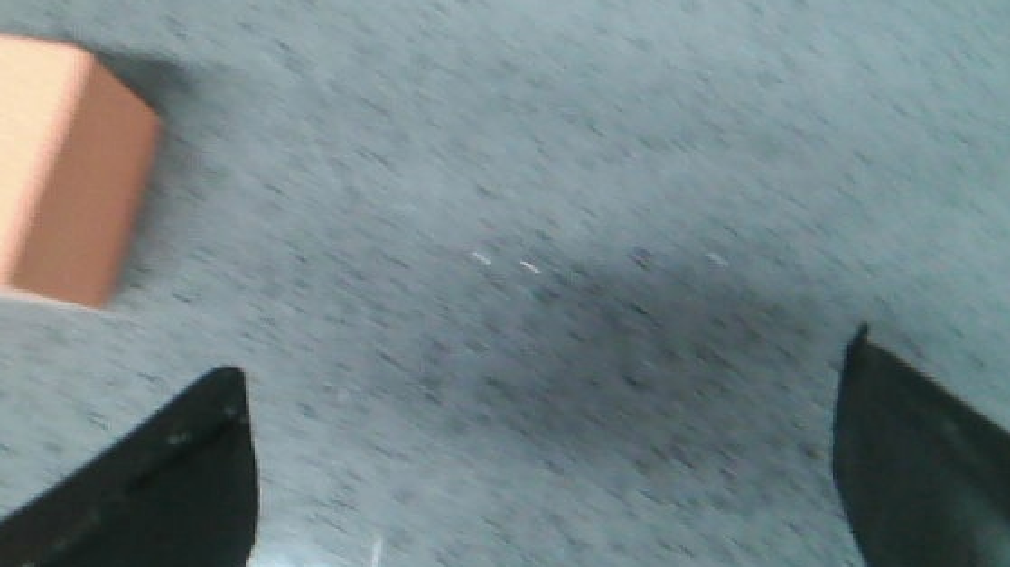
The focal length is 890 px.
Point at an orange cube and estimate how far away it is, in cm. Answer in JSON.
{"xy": [40, 188], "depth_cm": 20.6}
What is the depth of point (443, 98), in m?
0.284
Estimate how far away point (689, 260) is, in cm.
28.2
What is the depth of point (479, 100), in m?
0.286
